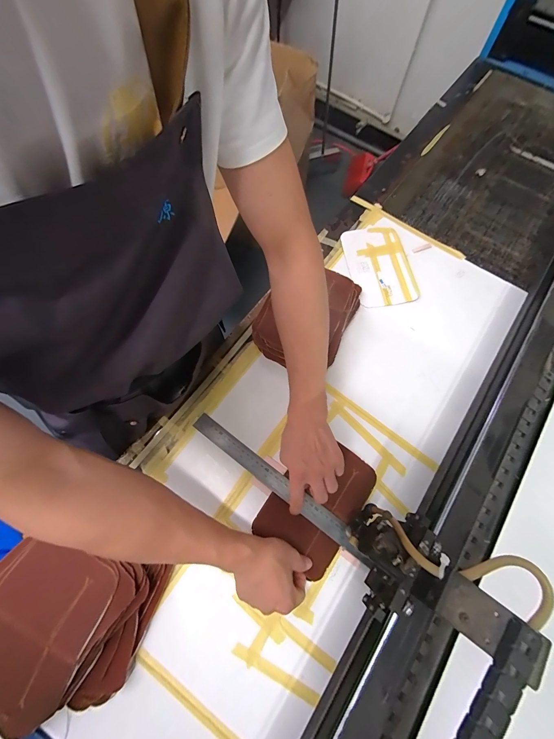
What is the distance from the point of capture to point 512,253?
0.667 metres

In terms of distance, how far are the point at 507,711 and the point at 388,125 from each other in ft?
6.753

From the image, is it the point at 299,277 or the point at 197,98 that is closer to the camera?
the point at 197,98

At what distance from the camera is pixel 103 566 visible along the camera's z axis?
0.396 meters

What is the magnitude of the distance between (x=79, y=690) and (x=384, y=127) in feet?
7.232

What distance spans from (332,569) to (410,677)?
0.152 meters

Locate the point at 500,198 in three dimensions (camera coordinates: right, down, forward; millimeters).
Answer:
(524, -402, 710)

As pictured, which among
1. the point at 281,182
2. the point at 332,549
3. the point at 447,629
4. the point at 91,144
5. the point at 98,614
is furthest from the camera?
the point at 332,549

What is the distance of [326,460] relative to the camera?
0.439 m

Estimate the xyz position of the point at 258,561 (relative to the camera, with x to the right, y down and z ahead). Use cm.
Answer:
(-2.3, 23.6, 37.2)

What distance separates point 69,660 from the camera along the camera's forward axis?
0.354 meters

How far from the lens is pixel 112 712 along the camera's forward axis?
402 mm

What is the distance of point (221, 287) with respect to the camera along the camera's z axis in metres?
0.343

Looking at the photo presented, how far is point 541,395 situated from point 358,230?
1.516 feet

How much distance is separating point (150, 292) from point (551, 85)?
1239mm

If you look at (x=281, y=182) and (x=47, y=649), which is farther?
(x=47, y=649)

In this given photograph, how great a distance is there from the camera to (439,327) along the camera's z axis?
604 millimetres

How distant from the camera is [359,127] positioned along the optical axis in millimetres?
1634

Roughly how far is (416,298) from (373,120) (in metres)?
1.528

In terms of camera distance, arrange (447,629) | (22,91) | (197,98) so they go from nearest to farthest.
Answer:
(22,91), (197,98), (447,629)

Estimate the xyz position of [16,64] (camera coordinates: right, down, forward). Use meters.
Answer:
(-0.125, -0.146, 0.145)

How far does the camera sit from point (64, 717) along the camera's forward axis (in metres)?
0.383

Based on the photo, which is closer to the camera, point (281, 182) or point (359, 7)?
point (281, 182)
